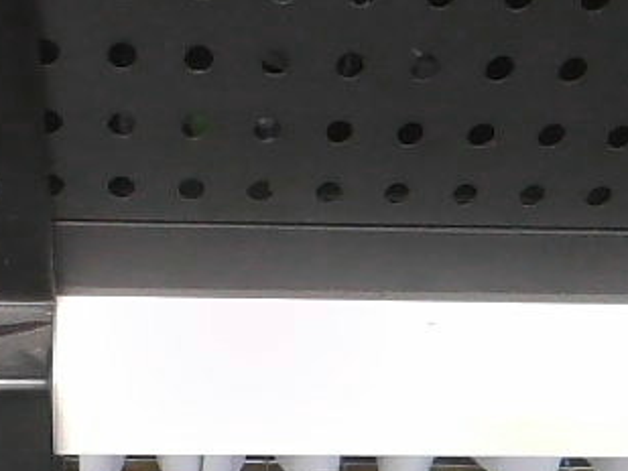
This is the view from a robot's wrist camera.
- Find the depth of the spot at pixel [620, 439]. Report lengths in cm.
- approximately 26.2 cm
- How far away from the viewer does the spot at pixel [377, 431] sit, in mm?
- approximately 250 mm
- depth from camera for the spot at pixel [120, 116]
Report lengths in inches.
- approximately 8.8 in
